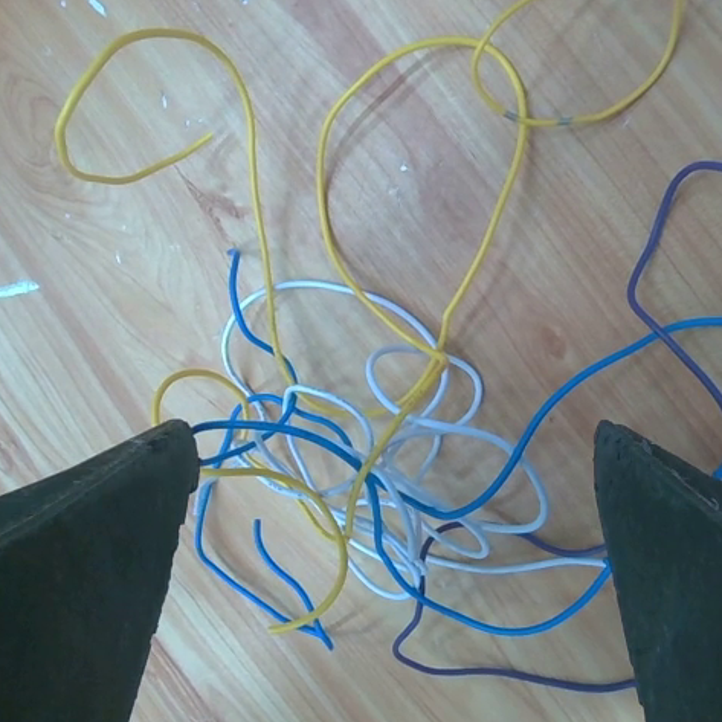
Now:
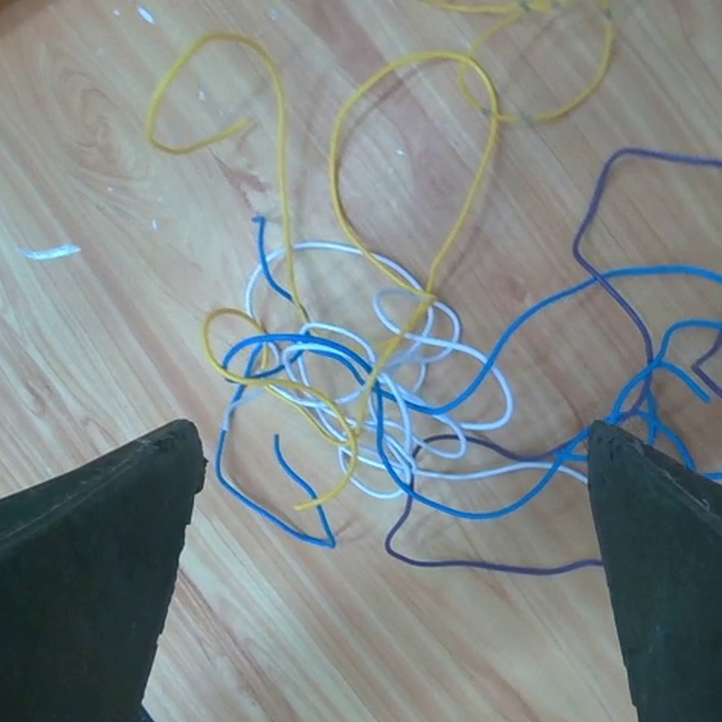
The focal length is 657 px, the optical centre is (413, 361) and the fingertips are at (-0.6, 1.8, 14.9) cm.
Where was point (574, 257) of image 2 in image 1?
[629, 302]
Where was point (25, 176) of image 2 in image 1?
out of view
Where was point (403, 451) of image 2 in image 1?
[408, 551]
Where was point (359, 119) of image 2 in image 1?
[352, 128]
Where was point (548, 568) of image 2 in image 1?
[595, 684]
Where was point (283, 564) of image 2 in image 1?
[278, 654]
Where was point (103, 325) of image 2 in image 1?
[68, 373]
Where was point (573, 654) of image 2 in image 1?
out of view
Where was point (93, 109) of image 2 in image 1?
[44, 121]
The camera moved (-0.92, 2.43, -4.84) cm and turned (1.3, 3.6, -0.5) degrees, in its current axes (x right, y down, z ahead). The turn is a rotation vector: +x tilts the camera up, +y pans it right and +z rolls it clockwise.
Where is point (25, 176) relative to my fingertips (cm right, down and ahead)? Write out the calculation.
Same point in image 1: out of view, so can't triangulate
Depth ≈ 27.7 cm
Right of the camera ≈ -16.5 cm
Down from the camera ≈ -7.9 cm
Offset = (right, down, depth) - fingertips = (-16.5, -7.9, 27.7) - (-0.6, 1.8, 14.9) = (-15.9, -9.7, 12.8) cm
Between the fingers? no
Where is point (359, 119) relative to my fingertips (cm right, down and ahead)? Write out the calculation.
Same point in image 1: (352, 128)
Lens distortion: small
Without the rotation = (352, 128) rotated by (-1.3, -3.6, 0.5) degrees = (313, 142)
Disparity in x = 313 - 359 = -46 px
Pixels from centre = 313 - 413 = -100 px
Depth = (focal length × move right - pixels from centre × move ahead) / disparity = (657 × (-0.92) - (-100) × (-4.84)) / (-46) = (-604.44 - 484) / (-46) = -1088.44 / (-46) = 23.7 cm
Right of the camera = (x - centre x) × depth / focal length = (359 - 413) × 23.7 / 657 = -1.9 cm
Down from the camera = (y - centre y) × depth / focal length = (119 - 361) × 23.7 / 657 = -8.7 cm
Offset = (right, down, depth) - fingertips = (-1.9, -8.7, 23.7) - (-0.6, 1.8, 14.9) = (-1.3, -10.5, 8.8) cm
Between the fingers? no
